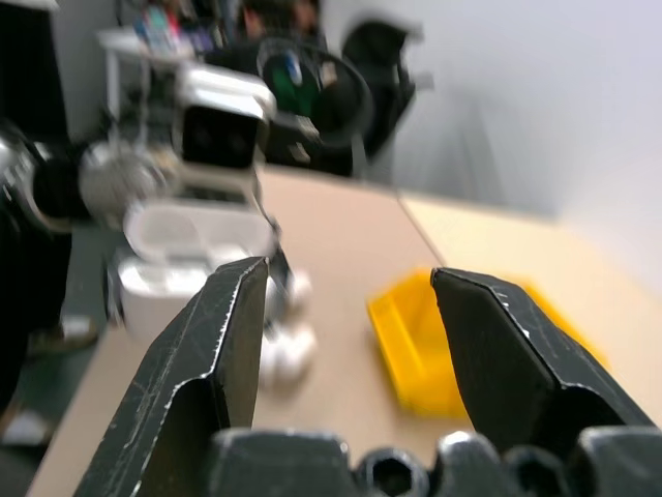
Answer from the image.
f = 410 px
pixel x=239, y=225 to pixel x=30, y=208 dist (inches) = 8.8
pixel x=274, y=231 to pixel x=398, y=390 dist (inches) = 6.7
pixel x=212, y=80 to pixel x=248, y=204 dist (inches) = 2.5
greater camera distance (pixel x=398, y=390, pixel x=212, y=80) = pixel x=398, y=390
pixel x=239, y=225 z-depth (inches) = 8.1
